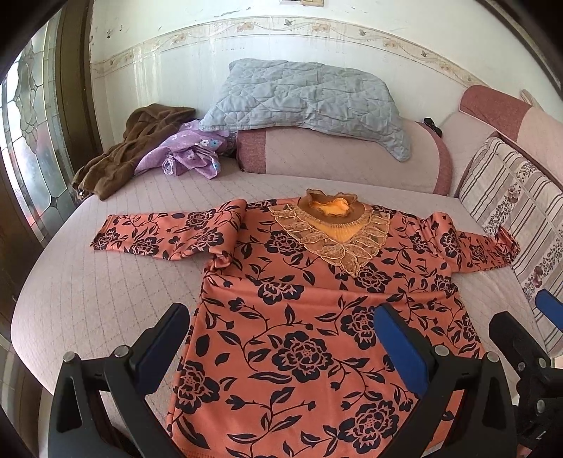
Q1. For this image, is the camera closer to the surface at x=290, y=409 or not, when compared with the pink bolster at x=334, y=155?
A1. Yes

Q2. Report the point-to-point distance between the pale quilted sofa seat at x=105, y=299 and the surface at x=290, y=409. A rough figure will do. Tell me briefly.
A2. Around 34 cm.

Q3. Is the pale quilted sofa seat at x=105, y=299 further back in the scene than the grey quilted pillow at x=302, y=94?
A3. No

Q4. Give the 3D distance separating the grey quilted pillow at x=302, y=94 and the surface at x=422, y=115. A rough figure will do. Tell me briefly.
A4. 61 cm

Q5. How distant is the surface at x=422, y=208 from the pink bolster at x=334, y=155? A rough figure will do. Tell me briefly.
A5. About 32 cm.

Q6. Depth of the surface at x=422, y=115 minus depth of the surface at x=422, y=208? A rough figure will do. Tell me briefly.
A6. Close to 14 cm.

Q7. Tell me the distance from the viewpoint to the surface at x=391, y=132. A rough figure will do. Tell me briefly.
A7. Looks like 54 cm.

